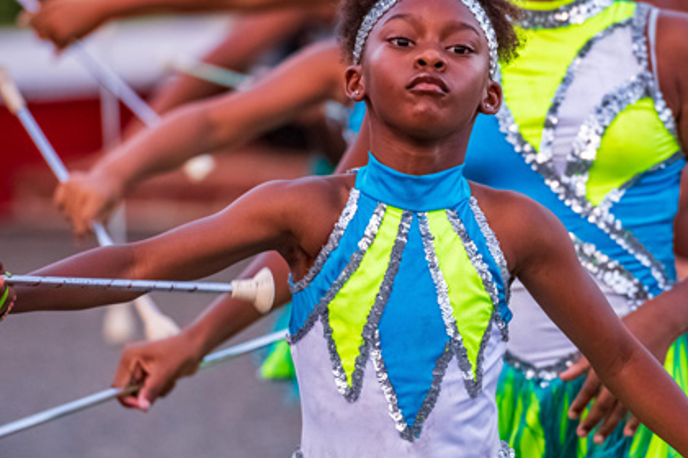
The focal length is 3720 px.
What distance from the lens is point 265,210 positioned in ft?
16.3

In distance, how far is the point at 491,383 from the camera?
5.26 metres

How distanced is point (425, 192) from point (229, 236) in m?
0.30

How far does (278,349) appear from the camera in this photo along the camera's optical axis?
22.1ft

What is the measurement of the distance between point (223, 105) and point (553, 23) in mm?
720

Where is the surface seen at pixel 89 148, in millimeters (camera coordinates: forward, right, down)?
(23885, -1634, -518)

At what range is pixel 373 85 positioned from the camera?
4.97 meters

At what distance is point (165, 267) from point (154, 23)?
19.9 metres

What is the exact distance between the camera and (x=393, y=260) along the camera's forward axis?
5035mm

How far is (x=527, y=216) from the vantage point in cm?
512

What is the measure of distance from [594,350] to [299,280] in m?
0.42

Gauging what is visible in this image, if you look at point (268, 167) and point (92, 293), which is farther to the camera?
point (268, 167)

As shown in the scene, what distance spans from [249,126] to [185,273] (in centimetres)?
153

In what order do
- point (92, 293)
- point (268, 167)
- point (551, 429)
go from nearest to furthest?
point (92, 293) → point (551, 429) → point (268, 167)

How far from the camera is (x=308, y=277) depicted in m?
5.09

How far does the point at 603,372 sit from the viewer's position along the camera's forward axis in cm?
518

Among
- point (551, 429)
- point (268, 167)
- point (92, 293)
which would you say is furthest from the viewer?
point (268, 167)

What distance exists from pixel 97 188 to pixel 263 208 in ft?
3.78

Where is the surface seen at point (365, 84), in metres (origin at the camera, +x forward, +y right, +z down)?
(5.06, 0.03, -0.20)

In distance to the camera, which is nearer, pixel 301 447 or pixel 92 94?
pixel 301 447

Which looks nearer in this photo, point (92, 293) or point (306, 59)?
point (92, 293)

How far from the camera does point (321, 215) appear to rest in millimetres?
5025

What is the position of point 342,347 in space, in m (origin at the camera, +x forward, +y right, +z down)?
(5.08, 0.00, 0.16)
